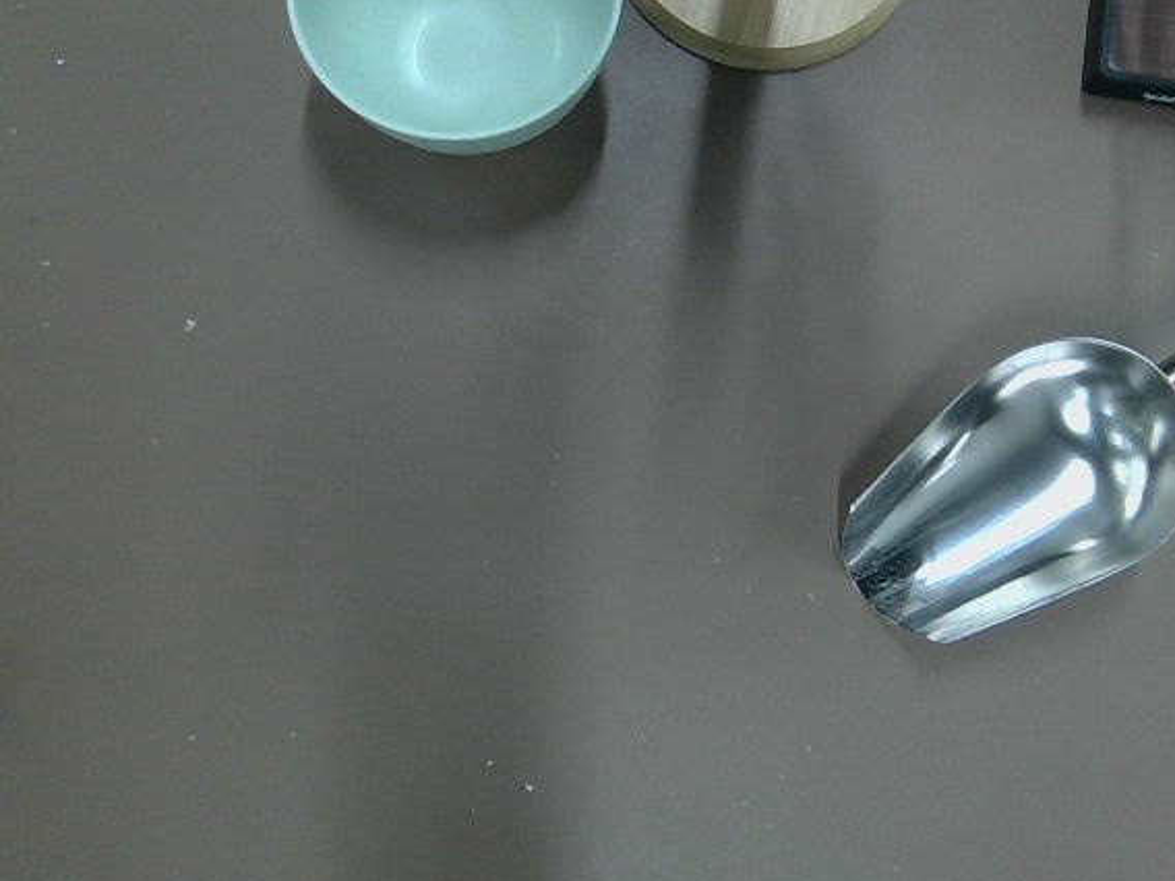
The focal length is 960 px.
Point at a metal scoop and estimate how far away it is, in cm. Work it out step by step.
Position in the image: (1056, 474)
Edges: (1053, 341), (1147, 555)
Size in pixels = √((1147 - 1053)² + (555 - 341)²) = 234 px
True size ≈ 9.5 cm
Depth = focal length · true size / size in pixels = 960 · 9.5 / 234 = 39.0 cm
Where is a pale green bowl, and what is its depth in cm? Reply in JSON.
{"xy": [462, 40], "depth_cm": 42.8}
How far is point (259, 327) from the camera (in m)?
0.419
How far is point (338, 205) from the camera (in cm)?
42.8
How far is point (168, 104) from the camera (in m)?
0.431
